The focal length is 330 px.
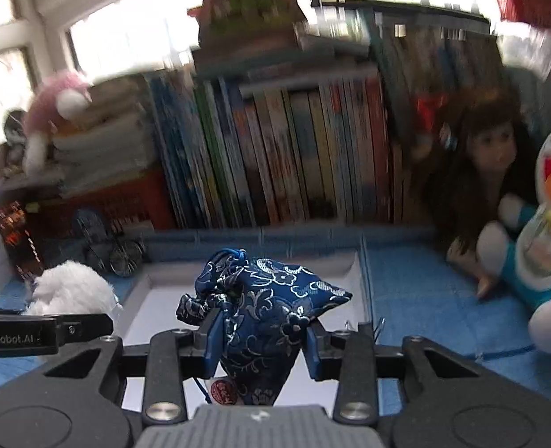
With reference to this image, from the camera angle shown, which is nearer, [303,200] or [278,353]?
[278,353]

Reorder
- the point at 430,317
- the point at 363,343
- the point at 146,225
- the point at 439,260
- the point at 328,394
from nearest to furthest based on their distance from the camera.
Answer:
the point at 363,343 → the point at 328,394 → the point at 430,317 → the point at 439,260 → the point at 146,225

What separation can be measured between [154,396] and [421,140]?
0.476 meters

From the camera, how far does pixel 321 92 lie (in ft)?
1.516

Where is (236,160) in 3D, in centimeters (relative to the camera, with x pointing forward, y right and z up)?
(52.5, -6.3, 10.3)

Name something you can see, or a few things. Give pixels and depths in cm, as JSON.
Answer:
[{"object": "red crate", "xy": [123, 206], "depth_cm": 54.6}]

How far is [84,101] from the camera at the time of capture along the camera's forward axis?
1.499 ft

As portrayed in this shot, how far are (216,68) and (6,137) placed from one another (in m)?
0.526

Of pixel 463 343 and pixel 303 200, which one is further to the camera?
pixel 303 200

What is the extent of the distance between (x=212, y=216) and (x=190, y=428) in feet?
1.704

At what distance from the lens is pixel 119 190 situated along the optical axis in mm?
528

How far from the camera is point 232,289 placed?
143mm

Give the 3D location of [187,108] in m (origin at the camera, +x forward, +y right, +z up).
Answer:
(0.469, -0.132, 0.176)

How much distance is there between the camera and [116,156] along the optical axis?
486 mm

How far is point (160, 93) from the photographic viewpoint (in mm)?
453

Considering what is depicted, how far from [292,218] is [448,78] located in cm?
35.7

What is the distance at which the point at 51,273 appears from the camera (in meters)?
0.214

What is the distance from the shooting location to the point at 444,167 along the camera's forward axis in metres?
0.380
